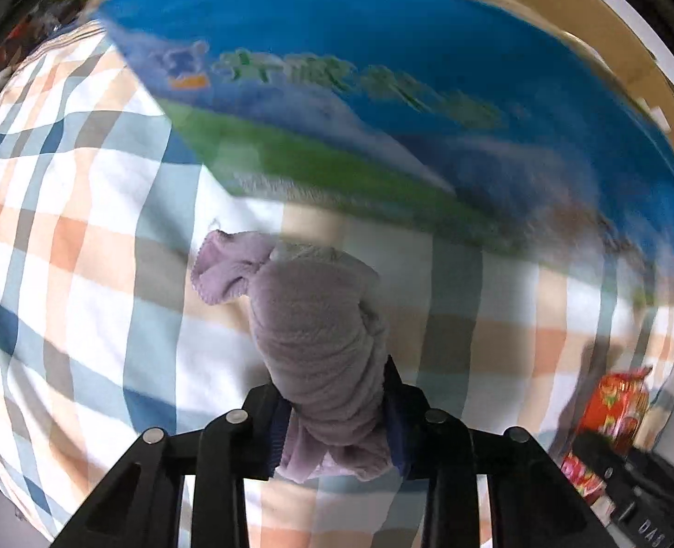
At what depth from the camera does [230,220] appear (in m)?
0.12

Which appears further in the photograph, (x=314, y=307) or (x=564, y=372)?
(x=564, y=372)

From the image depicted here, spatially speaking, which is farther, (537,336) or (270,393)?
(537,336)

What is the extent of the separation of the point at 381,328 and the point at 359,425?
0.04 m

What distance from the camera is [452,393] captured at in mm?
121

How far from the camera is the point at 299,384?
85mm

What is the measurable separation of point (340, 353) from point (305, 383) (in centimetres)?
1.5

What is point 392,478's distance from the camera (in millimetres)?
115

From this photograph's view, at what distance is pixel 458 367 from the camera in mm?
122

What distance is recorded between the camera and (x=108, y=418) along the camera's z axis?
104 millimetres

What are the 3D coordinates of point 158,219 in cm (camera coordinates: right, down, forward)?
(-8.7, -2.7, 11.9)

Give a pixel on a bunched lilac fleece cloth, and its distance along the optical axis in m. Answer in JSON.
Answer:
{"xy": [317, 334], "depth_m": 0.083}

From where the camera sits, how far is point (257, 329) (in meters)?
0.09

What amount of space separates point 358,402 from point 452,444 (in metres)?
0.04

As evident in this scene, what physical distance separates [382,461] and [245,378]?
0.07 meters

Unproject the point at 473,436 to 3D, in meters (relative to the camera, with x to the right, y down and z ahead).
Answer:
(0.042, 0.049, 0.070)

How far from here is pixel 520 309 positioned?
0.12 m

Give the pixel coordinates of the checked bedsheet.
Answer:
(76, 204)
